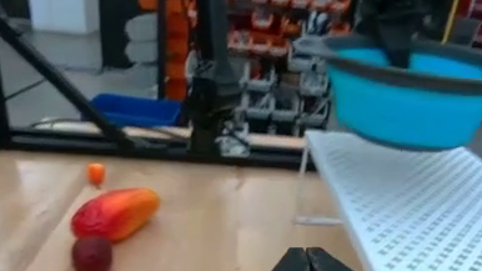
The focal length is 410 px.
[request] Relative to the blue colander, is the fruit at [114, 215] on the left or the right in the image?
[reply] Left
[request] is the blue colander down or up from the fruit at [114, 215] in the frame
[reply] Up
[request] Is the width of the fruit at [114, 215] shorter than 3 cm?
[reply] No
